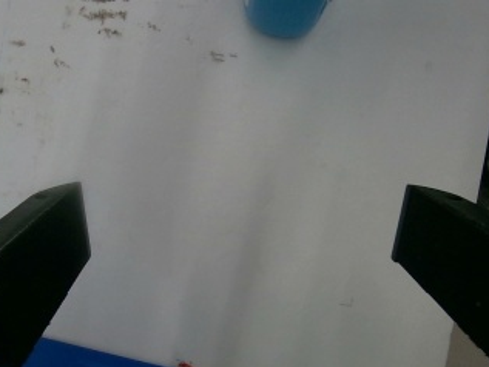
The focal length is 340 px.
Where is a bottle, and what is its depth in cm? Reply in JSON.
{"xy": [284, 19], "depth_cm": 17.7}
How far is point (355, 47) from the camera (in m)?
0.20
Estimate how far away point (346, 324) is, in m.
0.20
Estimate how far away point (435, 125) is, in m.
0.20
